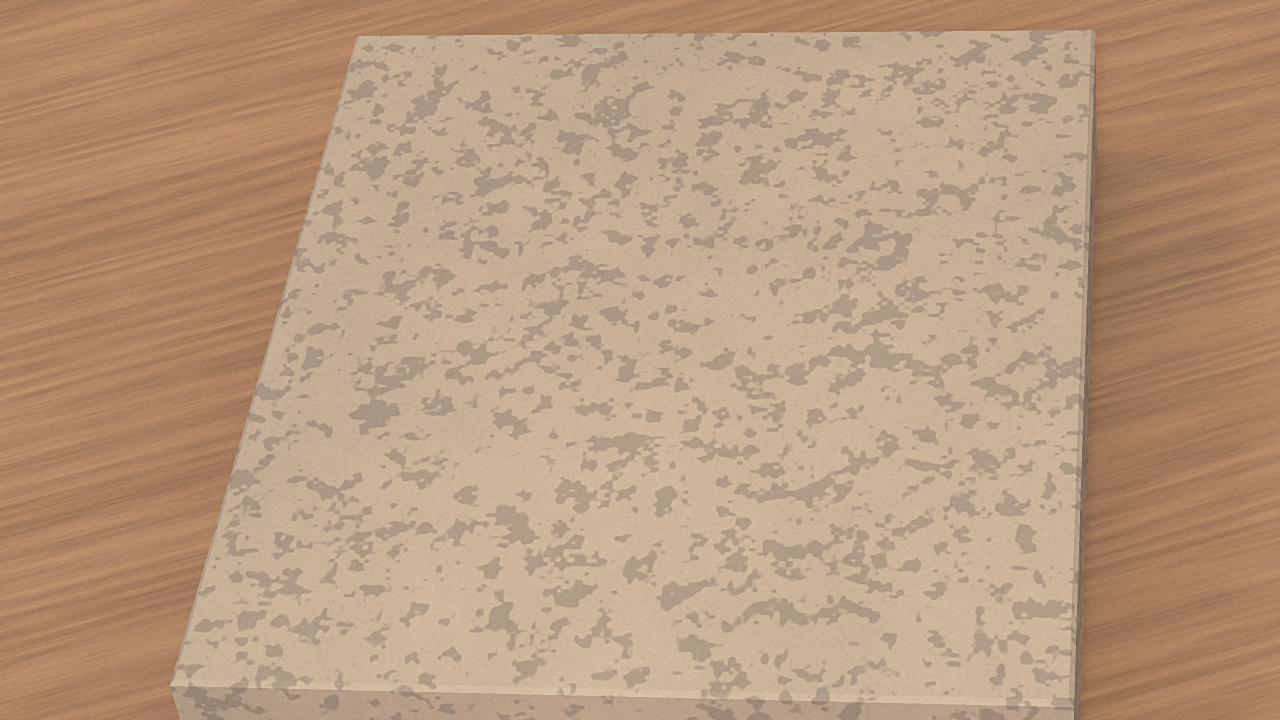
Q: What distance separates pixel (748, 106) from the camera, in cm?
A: 61.0 centimeters.
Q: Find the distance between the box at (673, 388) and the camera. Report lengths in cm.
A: 55.7 centimeters.
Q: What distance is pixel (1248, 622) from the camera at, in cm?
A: 54.6 centimeters.
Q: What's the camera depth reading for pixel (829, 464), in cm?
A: 54.1 centimeters.
